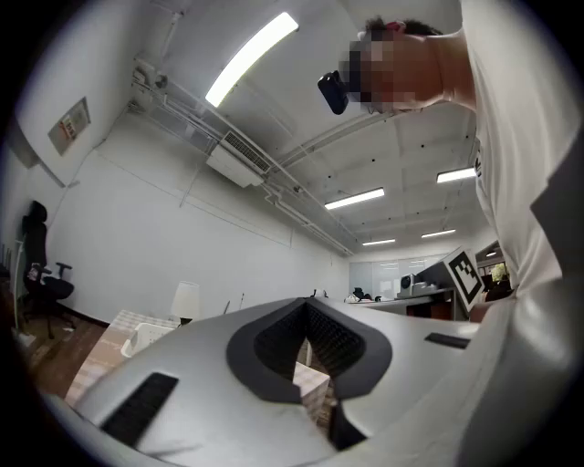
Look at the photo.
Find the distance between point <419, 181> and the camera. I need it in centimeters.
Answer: around 238.0 cm
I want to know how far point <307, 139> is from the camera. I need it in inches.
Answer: around 78.4 in
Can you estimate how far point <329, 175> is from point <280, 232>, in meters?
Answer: around 1.660 m
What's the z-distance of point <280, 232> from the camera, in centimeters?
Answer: around 321.6 cm
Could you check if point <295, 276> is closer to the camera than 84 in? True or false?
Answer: false
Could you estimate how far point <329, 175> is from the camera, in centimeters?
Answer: around 271.1 cm
